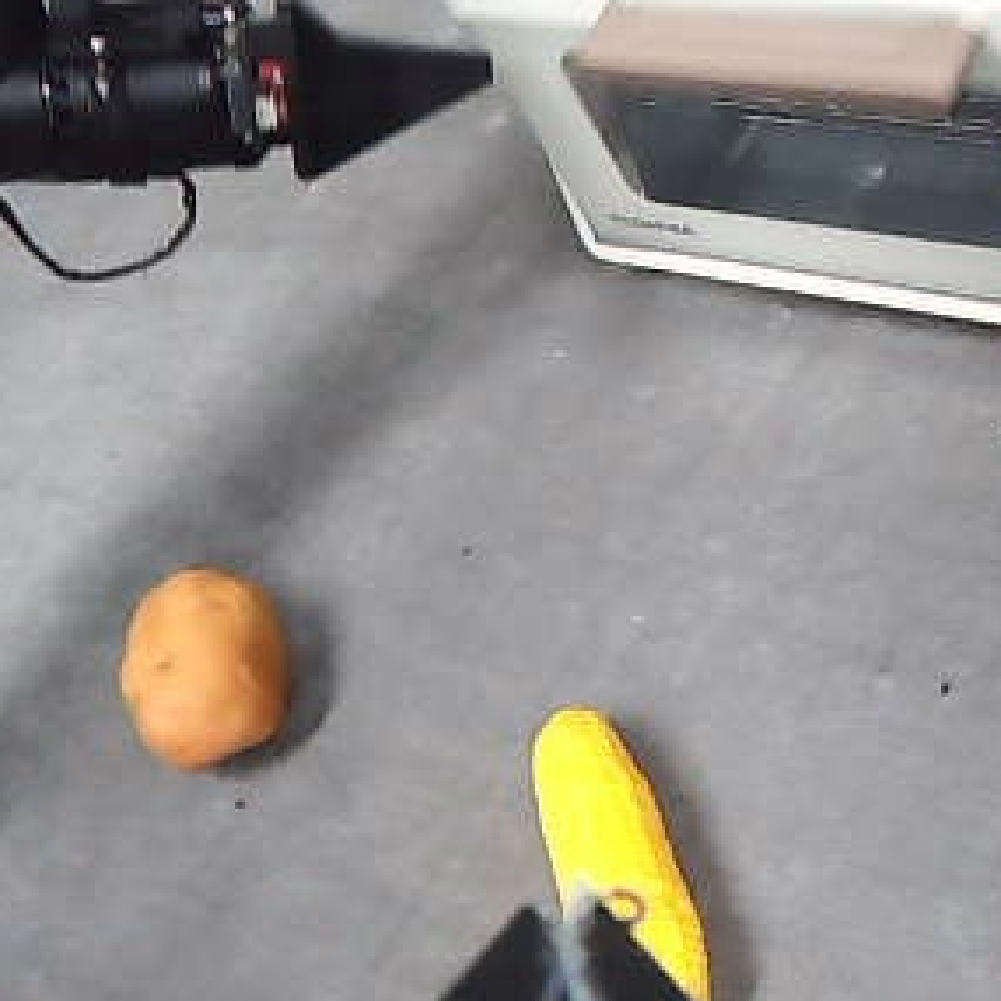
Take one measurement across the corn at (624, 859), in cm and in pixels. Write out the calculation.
Actual span: about 3.8 cm
Edge pixels: (558, 884), (666, 844)
Apparent span = sqrt((666 - 558)^2 + (884 - 844)^2) = 115 px
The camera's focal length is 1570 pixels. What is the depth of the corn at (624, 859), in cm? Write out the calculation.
Distance from the camera = focal length * actual span / apparent span = 1570 * 3.8 / 115 = 51.9 cm
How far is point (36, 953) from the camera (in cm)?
62.0
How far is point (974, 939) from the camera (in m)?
0.51
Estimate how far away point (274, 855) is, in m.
0.61
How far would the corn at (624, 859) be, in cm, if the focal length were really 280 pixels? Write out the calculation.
Distance from the camera = focal length * actual span / apparent span = 280 * 3.8 / 115 = 9.3 cm
